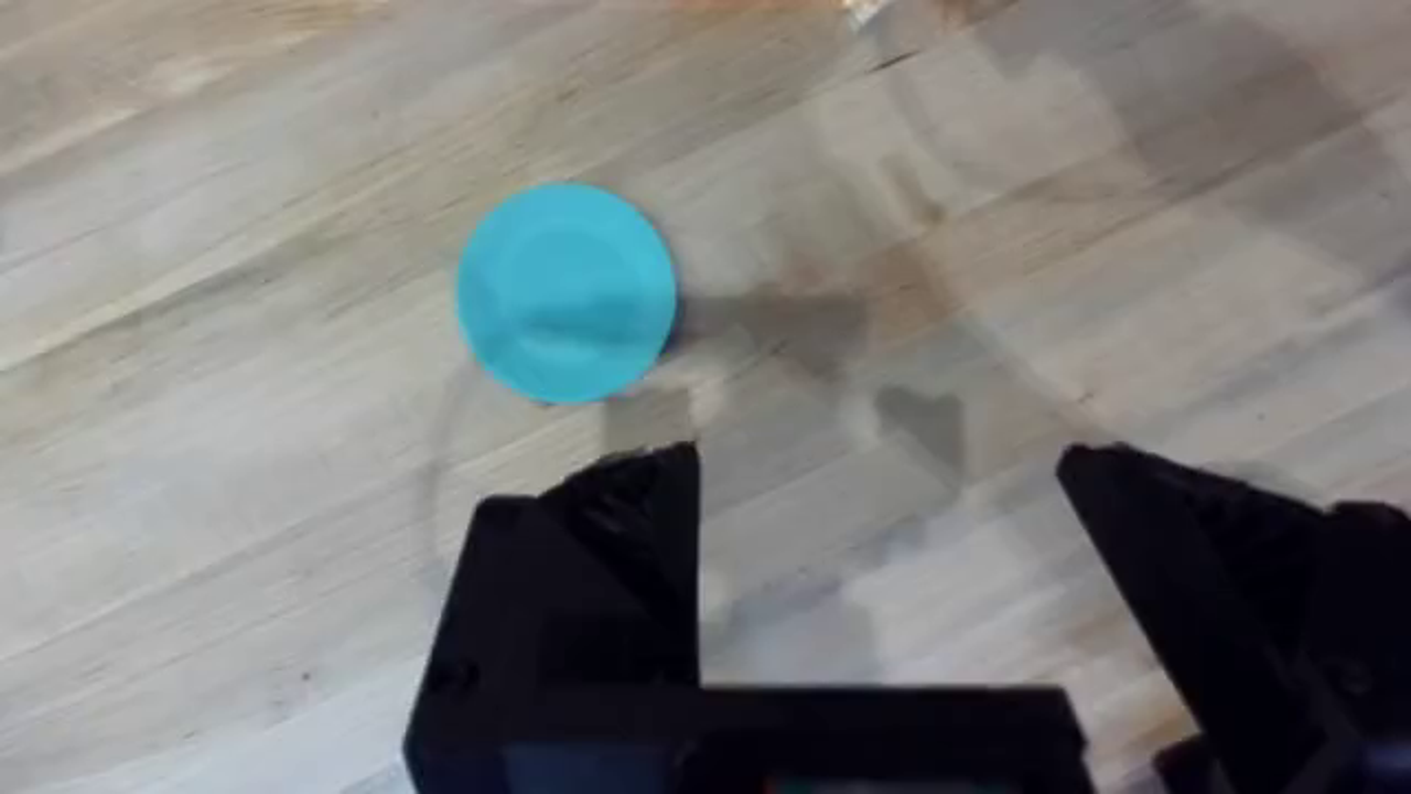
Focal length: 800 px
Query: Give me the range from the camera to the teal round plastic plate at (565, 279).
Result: 42.3 cm
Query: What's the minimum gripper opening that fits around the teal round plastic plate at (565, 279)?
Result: 11.4 cm
